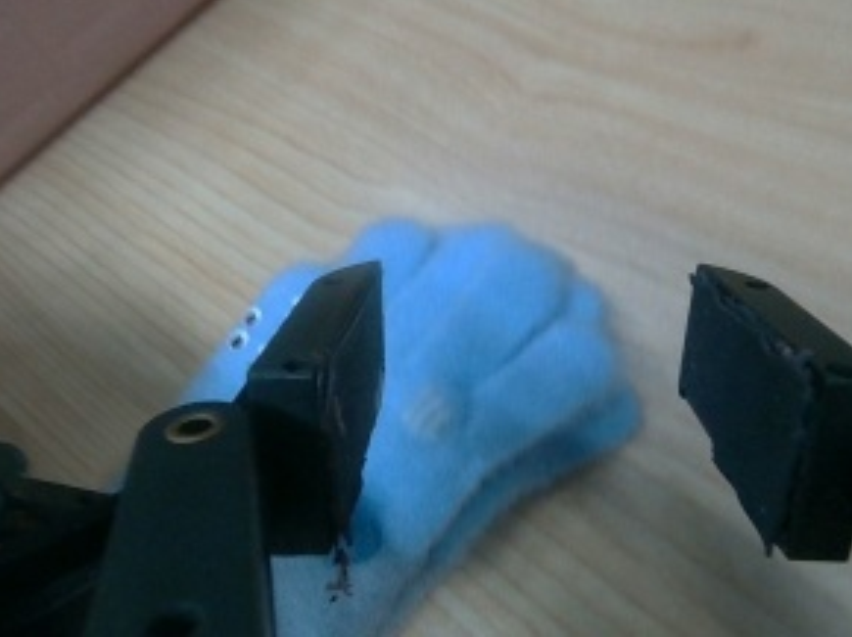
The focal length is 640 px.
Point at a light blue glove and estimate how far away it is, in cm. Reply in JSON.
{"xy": [509, 403], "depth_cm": 13.0}
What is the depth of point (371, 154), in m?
0.195
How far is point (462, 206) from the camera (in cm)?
17.8
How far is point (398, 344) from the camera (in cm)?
13.8
